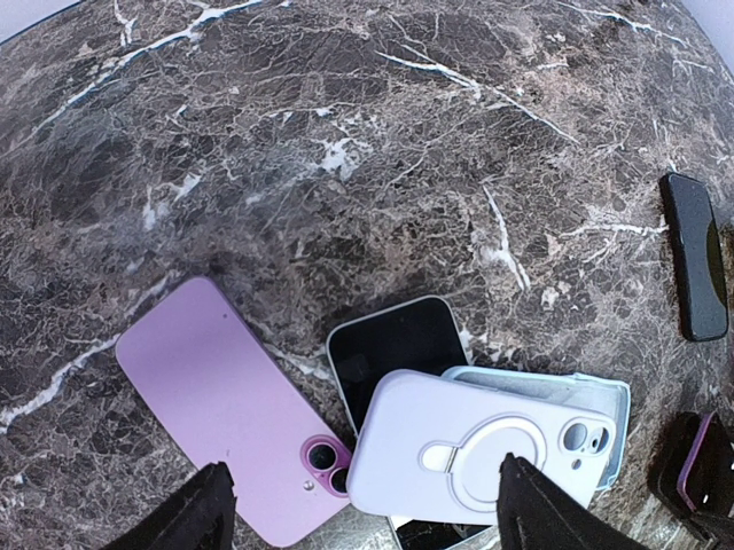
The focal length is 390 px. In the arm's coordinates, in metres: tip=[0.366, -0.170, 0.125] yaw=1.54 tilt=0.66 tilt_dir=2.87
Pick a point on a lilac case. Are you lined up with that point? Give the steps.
Lilac case: at (483, 448)
Spot straight below the gripper: (330, 427)
Gap right in the picture ≈ 0.072 m
Gap up in the picture ≈ -0.013 m
Picture right, in the arm's axes = (cos(yaw), sin(yaw)) = (cos(1.54), sin(1.54)) = (0.031, 1.000)
Picture up, in the arm's axes = (-sin(yaw), cos(yaw)) = (-1.000, 0.031)
Move = gap right * picture right + gap up * picture up = 0.072 * (0.031, 1.000) + (-0.013) * (-1.000, 0.031) = (0.015, 0.072) m
Target = tip + move = (0.366, -0.170) + (0.015, 0.072) = (0.381, -0.098) m
Length of the move = sqrt(0.015^2 + 0.072^2) = 0.074 m
Lined up (within 0.02 m)? 0.074 >= 0.02, so no
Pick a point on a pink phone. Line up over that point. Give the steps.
Pink phone: at (218, 401)
Spot straight below the gripper: (330, 427)
Gap right in the picture ≈ -0.057 m
Gap up in the picture ≈ 0.013 m
Picture right, in the arm's axes = (cos(yaw), sin(yaw)) = (cos(1.54), sin(1.54)) = (0.031, 1.000)
Picture up, in the arm's axes = (-sin(yaw), cos(yaw)) = (-1.000, 0.031)
Move = gap right * picture right + gap up * picture up = -0.057 * (0.031, 1.000) + 0.013 * (-1.000, 0.031) = (-0.015, -0.057) m
Target = tip + move = (0.366, -0.170) + (-0.015, -0.057) = (0.351, -0.227) m
Length of the move = sqrt((-0.015)^2 + (-0.057)^2) = 0.059 m
Lined up before moving (within 0.02 m)? 0.059 >= 0.02, so no
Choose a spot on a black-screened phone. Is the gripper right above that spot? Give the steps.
Black-screened phone: at (396, 350)
Spot straight below the gripper: (330, 427)
Gap right in the picture ≈ 0.034 m
Gap up in the picture ≈ 0.040 m
Picture right, in the arm's axes = (cos(yaw), sin(yaw)) = (cos(1.54), sin(1.54)) = (0.031, 1.000)
Picture up, in the arm's axes = (-sin(yaw), cos(yaw)) = (-1.000, 0.031)
Move = gap right * picture right + gap up * picture up = 0.034 * (0.031, 1.000) + 0.040 * (-1.000, 0.031) = (-0.039, 0.035) m
Target = tip + move = (0.366, -0.170) + (-0.039, 0.035) = (0.327, -0.135) m
Length of the move = sqrt((-0.039)^2 + 0.035^2) = 0.052 m
Lined up (within 0.02 m)? 0.052 >= 0.02, so no
